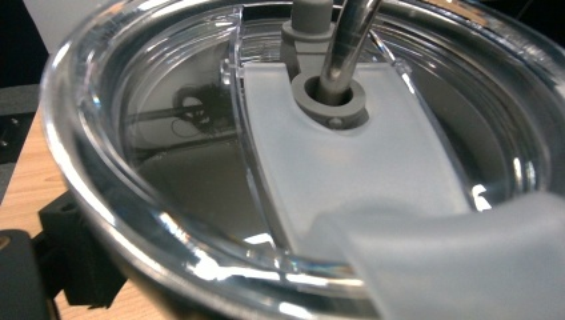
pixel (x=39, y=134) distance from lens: 11.7 inches
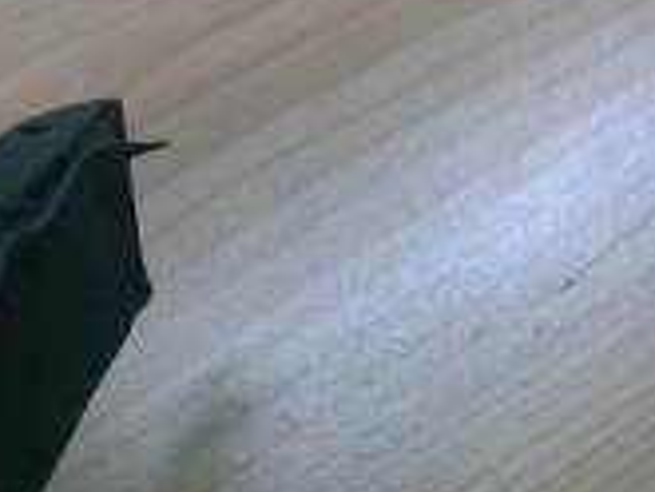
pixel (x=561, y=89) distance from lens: 6.2 inches
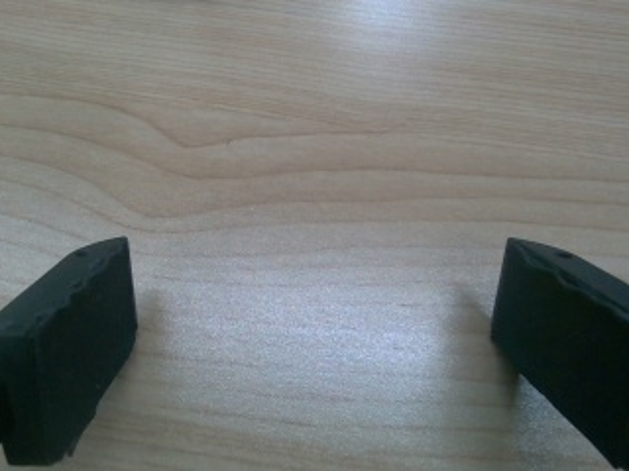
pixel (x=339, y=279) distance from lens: 4.3 inches
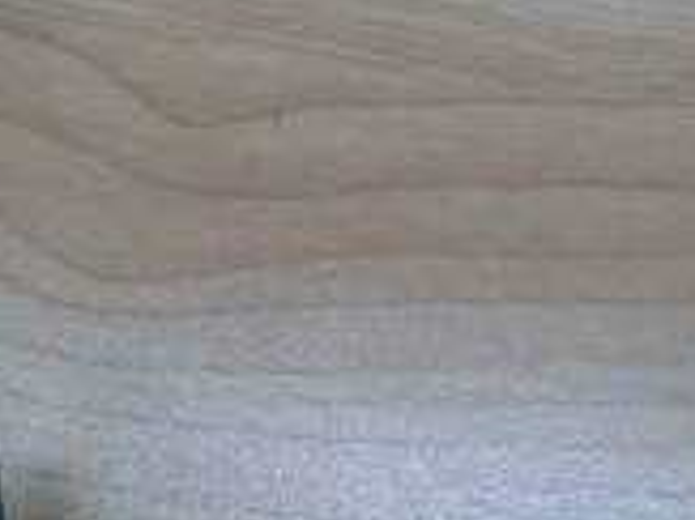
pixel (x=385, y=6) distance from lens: 5.4 inches
